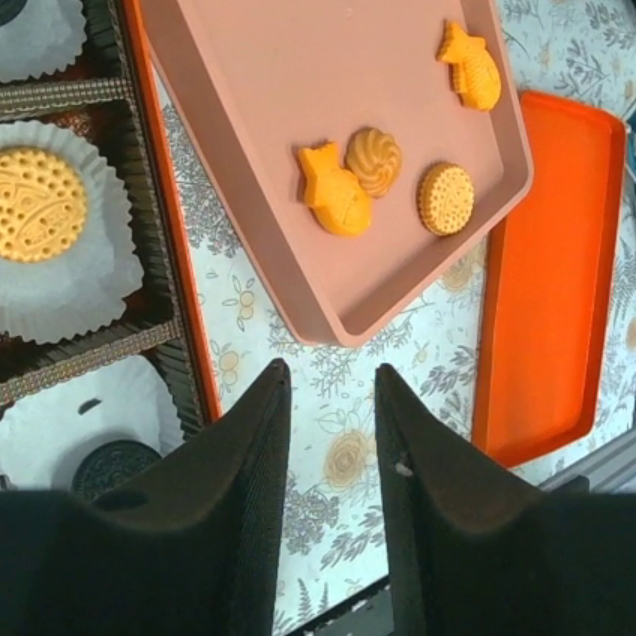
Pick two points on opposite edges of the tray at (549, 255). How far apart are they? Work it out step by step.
Real size ~ 33.3 cm
Edge pixels: (529, 459), (568, 101)
Apparent size = sqrt((568 - 529)**2 + (459 - 101)**2) = 360 px
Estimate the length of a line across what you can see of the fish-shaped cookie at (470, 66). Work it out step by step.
Real size ~ 6.4 cm
Edge pixels: (445, 22), (492, 106)
Apparent size = sqrt((492 - 445)**2 + (106 - 22)**2) = 96 px
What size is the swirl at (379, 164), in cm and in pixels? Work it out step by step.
Real size ~ 3.8 cm
Edge pixels: (357, 132), (392, 184)
Apparent size = sqrt((392 - 357)**2 + (184 - 132)**2) = 63 px
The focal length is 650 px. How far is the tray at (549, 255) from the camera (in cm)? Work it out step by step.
Distance from the camera = focal length * real size / apparent size = 650 * 33.3 / 360 = 60.1 cm
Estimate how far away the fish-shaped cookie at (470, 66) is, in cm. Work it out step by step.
Distance from the camera = focal length * real size / apparent size = 650 * 6.4 / 96 = 43.3 cm
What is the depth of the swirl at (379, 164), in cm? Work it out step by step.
Distance from the camera = focal length * real size / apparent size = 650 * 3.8 / 63 = 39.2 cm
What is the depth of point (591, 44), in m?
0.600
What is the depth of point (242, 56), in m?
0.325
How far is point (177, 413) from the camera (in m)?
0.316
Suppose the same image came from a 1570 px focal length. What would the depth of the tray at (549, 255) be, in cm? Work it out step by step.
Distance from the camera = focal length * real size / apparent size = 1570 * 33.3 / 360 = 145.2 cm
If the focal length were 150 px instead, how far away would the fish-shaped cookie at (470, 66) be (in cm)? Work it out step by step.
Distance from the camera = focal length * real size / apparent size = 150 * 6.4 / 96 = 10.0 cm
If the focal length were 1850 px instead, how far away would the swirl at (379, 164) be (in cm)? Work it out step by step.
Distance from the camera = focal length * real size / apparent size = 1850 * 3.8 / 63 = 111.6 cm
